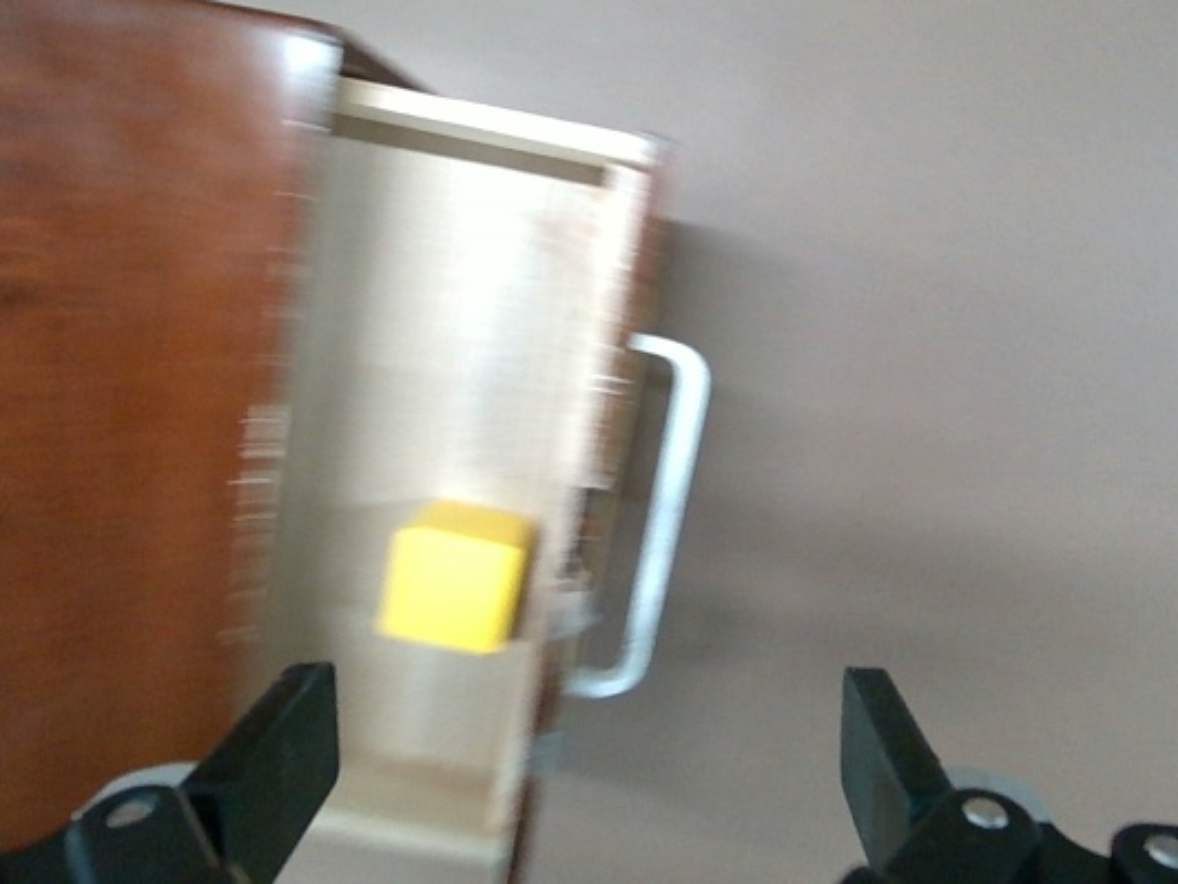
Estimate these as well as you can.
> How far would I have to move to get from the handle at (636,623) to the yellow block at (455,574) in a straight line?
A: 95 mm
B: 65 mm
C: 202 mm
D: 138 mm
C
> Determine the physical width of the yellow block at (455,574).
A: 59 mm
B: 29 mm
A
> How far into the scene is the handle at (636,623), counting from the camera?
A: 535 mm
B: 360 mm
A
